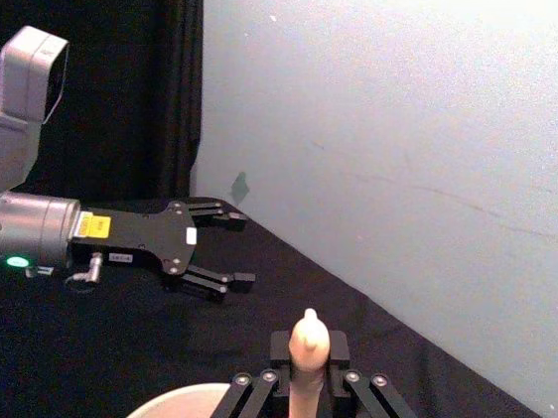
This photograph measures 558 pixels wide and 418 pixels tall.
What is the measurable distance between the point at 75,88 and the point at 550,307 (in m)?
0.907

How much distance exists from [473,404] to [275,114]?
52.3cm

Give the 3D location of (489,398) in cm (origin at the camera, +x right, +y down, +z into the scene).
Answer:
(21.2, 19.1, 37.9)

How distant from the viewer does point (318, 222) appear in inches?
24.71

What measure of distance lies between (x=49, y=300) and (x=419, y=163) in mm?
458

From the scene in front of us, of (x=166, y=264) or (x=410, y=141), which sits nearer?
(x=166, y=264)

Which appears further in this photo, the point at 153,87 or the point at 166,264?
the point at 153,87

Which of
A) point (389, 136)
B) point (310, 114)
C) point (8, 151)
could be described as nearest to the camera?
point (8, 151)

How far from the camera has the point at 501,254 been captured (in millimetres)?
400

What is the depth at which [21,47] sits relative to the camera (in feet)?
0.699

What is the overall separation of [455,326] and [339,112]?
0.328 meters

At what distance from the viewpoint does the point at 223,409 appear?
0.381 feet

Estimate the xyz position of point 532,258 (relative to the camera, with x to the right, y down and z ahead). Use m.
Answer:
(0.251, 0.049, 0.376)

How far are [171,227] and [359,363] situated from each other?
24.3 centimetres

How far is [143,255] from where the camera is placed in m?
0.319

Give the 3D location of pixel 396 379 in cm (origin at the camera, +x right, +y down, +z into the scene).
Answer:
(12.1, 17.6, 39.2)

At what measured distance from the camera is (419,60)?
0.461m

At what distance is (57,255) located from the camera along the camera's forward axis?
301 mm

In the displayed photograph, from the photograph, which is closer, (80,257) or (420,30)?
(80,257)

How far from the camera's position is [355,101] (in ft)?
1.789

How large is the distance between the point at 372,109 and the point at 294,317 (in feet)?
0.951

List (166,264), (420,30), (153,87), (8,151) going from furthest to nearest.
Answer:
(153,87) > (420,30) > (166,264) > (8,151)

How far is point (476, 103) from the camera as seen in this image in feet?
1.349
